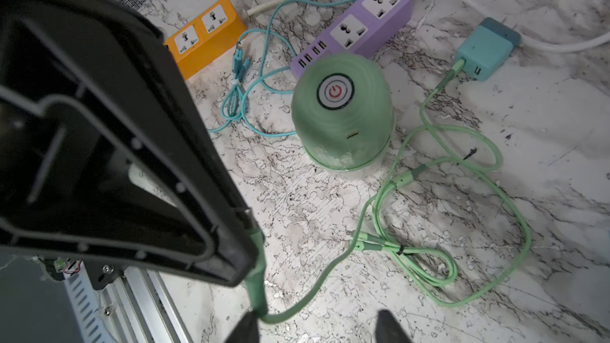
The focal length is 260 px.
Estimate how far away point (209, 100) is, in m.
0.380
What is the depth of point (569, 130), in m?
0.252
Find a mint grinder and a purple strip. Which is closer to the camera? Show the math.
Mint grinder: pixel (342, 111), depth ≈ 19.4 cm
Purple strip: pixel (374, 16), depth ≈ 30.4 cm
Depths: 19.4 < 30.4
Closer: mint grinder
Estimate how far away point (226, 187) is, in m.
0.089
